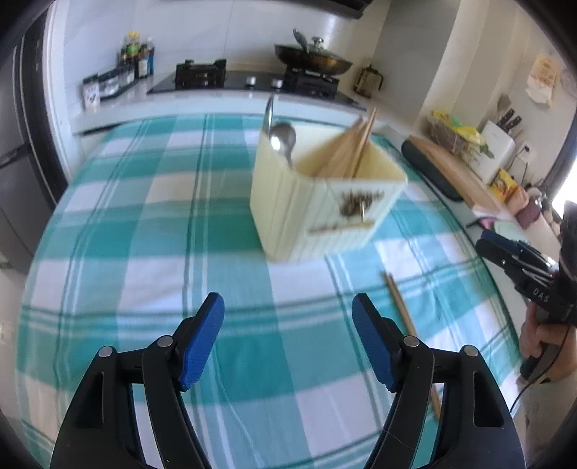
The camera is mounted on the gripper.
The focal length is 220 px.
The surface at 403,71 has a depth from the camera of 27.8 in.
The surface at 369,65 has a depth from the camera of 32.2 in.
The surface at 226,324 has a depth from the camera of 8.3 in.
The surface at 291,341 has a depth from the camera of 8.4 in.
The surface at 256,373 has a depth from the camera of 7.3 in.
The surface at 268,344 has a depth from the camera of 8.1 in.
